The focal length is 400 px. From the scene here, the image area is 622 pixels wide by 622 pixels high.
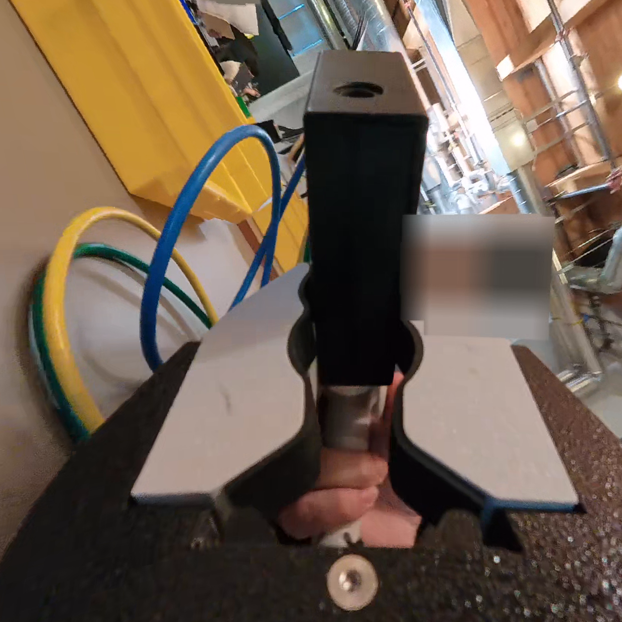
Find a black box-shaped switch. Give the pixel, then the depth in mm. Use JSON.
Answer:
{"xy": [363, 188], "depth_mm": 91}

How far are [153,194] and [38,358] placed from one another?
0.689ft

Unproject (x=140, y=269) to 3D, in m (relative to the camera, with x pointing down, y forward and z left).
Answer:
(-0.026, 0.259, 0.101)

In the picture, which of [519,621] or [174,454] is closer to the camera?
[519,621]

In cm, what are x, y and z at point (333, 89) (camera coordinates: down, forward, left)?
(-5.0, 8.9, -0.6)

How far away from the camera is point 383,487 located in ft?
0.741

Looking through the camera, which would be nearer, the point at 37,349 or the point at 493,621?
the point at 493,621

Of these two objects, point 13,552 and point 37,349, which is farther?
point 37,349

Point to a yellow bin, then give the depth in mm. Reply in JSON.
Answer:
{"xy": [82, 6], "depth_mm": 304}

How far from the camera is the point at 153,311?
6.29 inches

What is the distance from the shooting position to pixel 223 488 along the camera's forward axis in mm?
66

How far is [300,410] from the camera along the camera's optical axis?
7.7 cm

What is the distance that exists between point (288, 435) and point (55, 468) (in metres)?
0.107

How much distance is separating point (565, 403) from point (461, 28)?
4177 mm

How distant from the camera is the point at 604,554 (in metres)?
0.052

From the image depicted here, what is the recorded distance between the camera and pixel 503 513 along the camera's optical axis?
0.059 metres

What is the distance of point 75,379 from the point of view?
0.148 m

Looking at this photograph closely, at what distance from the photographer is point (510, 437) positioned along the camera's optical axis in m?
0.068

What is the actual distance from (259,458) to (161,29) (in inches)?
13.14
